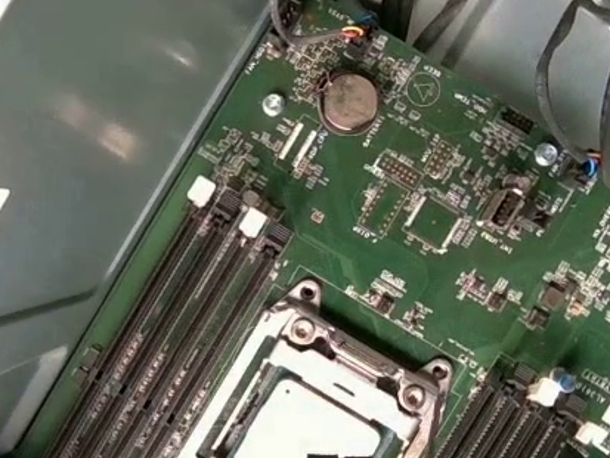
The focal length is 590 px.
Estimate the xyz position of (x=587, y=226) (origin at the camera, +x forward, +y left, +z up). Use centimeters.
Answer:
(21.3, -10.3, 0.1)

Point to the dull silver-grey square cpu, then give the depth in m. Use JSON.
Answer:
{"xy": [299, 432], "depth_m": 0.206}

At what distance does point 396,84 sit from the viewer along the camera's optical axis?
0.21 meters

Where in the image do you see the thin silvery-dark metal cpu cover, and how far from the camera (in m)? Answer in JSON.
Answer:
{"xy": [336, 340], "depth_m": 0.207}

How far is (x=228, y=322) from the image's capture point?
8.30 inches

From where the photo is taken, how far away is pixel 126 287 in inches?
8.43

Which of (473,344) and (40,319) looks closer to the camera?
(40,319)

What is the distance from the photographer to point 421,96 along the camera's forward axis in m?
0.21

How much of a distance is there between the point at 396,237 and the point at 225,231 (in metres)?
0.06

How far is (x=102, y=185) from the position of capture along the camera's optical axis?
0.16m

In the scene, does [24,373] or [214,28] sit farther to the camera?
[24,373]

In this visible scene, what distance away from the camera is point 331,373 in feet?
0.68

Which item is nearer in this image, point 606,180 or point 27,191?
point 27,191

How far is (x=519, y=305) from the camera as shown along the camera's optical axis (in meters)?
0.21

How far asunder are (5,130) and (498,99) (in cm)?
17.0

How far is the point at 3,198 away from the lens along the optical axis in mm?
113

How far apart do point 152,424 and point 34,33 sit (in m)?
0.16

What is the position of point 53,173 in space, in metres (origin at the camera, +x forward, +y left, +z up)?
(0.128, 0.055, 0.012)

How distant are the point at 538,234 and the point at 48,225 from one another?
16.4cm
